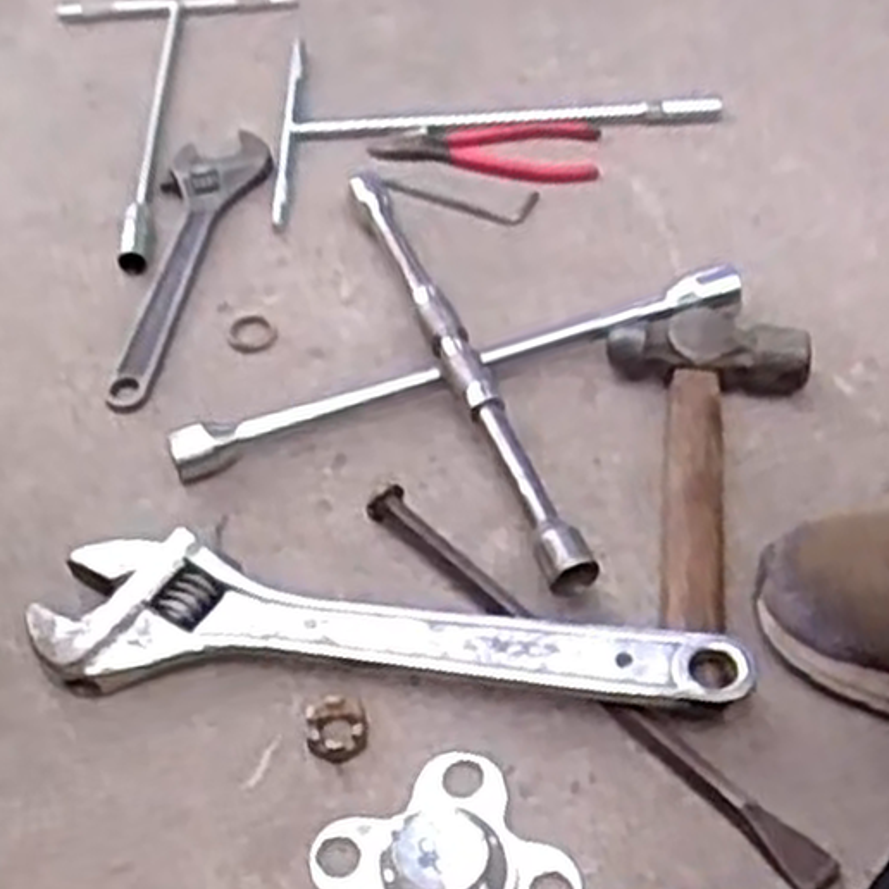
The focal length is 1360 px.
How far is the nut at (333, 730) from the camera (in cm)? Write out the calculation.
Edges: (336, 695), (336, 764)
Physical size parallel to the image plane ≈ 3.4 cm
Size in the image = 764 - 695 = 69 px
Depth = focal length × physical size / size in the image = 1360 × 3.4 / 69 = 67.0 cm
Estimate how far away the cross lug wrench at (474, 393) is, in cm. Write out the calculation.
Edges: (170, 436), (598, 563)
Physical size parallel to the image plane ≈ 25.4 cm
Size in the image = √((598 - 170)² + (563 - 436)²) = 446 px
Depth = focal length × physical size / size in the image = 1360 × 25.4 / 446 = 77.5 cm
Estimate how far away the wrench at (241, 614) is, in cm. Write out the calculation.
Edges: (26, 623), (738, 641)
Physical size parallel to the image plane ≈ 35.9 cm
Size in the image = √((738 - 26)² + (641 - 623)²) = 712 px
Depth = focal length × physical size / size in the image = 1360 × 35.9 / 712 = 68.6 cm
